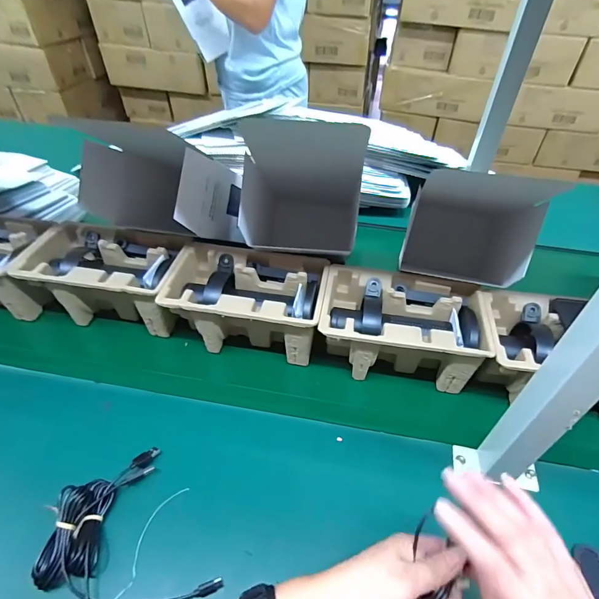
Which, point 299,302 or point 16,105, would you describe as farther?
point 16,105

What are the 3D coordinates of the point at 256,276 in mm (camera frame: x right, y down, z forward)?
(-65, -34, 596)

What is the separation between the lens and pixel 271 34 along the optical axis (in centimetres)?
117.6

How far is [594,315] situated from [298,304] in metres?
0.345

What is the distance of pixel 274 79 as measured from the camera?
4.078ft

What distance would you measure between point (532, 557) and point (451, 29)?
6.321 feet

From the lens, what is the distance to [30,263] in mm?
592

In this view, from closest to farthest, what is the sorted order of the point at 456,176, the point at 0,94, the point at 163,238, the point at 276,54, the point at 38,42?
the point at 163,238
the point at 456,176
the point at 276,54
the point at 38,42
the point at 0,94

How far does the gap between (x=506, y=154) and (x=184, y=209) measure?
1816mm

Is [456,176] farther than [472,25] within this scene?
No

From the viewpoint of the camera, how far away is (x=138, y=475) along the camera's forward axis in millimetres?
439

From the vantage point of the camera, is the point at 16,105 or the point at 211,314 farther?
the point at 16,105

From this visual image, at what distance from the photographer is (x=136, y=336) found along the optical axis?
655mm

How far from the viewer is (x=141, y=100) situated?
6.784 ft

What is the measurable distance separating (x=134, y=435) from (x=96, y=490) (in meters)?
0.106

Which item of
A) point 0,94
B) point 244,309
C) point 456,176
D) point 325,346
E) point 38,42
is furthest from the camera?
point 0,94

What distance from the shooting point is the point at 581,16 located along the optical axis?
4.788ft

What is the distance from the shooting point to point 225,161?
0.607 meters

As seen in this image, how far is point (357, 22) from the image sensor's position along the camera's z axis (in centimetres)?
159.7

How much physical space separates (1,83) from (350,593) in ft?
8.120

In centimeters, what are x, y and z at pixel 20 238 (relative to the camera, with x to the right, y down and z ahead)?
(-44.6, -9.6, 64.0)

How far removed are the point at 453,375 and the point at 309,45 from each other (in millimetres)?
1638

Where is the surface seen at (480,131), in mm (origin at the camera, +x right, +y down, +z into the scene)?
(335, -307, 713)
